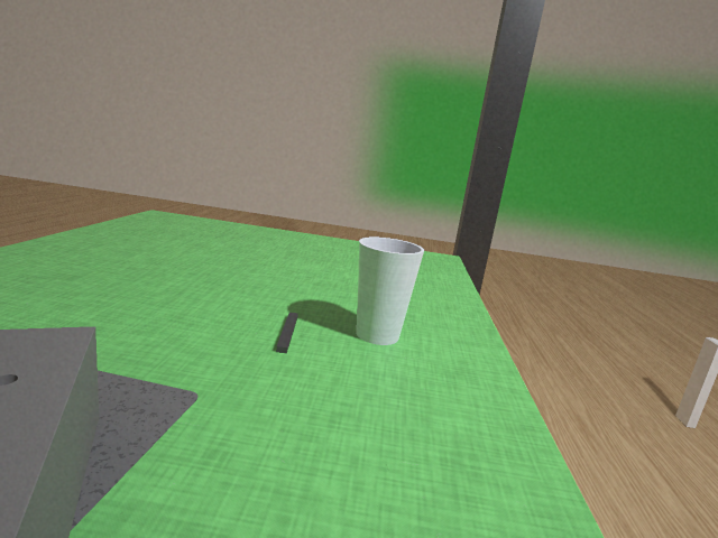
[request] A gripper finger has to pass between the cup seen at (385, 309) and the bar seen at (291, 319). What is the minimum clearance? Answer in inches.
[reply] 2.8 inches
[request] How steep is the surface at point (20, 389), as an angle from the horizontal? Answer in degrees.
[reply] 0°
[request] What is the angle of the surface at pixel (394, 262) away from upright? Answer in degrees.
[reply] 6°
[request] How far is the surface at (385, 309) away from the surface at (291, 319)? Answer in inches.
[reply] 4.4 inches
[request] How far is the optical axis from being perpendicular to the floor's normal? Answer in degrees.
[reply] 16°
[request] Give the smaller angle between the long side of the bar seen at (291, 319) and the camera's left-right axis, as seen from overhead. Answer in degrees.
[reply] 89°
